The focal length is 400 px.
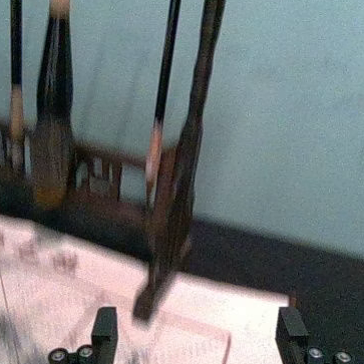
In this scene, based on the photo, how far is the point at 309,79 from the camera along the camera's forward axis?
0.373m

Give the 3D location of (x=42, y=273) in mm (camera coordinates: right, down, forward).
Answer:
(-112, 74, 315)

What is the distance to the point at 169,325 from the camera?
28.6 cm

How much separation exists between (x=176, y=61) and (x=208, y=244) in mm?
185

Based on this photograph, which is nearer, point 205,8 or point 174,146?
point 205,8

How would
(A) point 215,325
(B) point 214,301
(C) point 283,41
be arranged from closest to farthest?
(A) point 215,325, (B) point 214,301, (C) point 283,41

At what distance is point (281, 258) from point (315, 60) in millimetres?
190

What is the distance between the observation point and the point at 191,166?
0.919ft

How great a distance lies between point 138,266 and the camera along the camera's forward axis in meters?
0.342

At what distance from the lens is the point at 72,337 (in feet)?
0.856

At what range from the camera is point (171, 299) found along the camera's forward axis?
1.023ft

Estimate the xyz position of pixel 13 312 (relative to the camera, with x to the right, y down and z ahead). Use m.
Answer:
(-0.119, 0.092, 0.273)

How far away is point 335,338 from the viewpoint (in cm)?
29.7

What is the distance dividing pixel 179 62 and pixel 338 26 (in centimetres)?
14.9

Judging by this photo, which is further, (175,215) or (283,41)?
(283,41)

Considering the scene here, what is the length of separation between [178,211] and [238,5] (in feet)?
0.683

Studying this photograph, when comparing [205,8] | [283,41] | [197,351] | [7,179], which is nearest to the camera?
[205,8]

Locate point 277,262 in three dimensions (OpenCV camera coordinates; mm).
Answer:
(92, 79, 380)

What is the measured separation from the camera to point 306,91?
377mm

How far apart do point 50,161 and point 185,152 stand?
0.333 ft

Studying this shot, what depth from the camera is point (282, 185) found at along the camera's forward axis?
412 mm

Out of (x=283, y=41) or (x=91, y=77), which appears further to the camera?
(x=91, y=77)

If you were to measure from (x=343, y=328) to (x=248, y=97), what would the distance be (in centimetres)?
22.5
